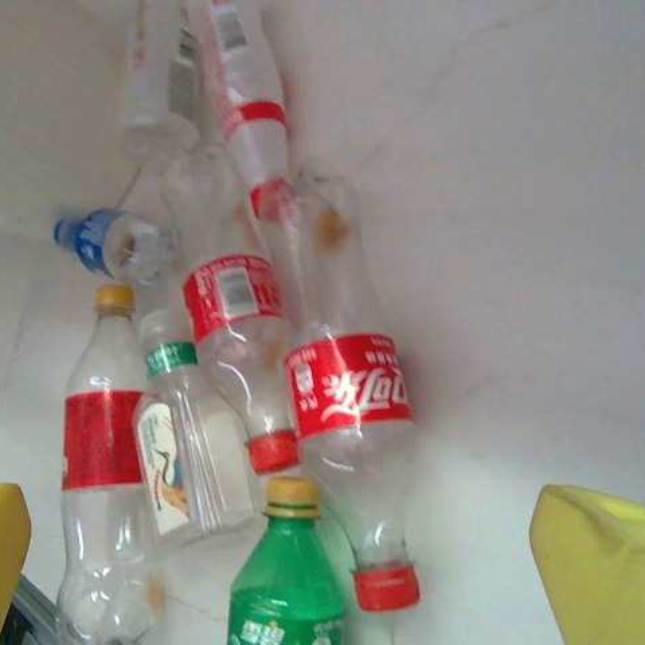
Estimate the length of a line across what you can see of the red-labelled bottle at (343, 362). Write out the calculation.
Real span ≈ 24.1 cm
Edges: (310, 165), (386, 610)
Span in pixels = sqrt((386 - 310)^2 + (610 - 165)^2) = 451 px
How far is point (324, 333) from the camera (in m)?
0.265
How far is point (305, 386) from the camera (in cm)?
26.3
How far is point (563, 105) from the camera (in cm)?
27.8
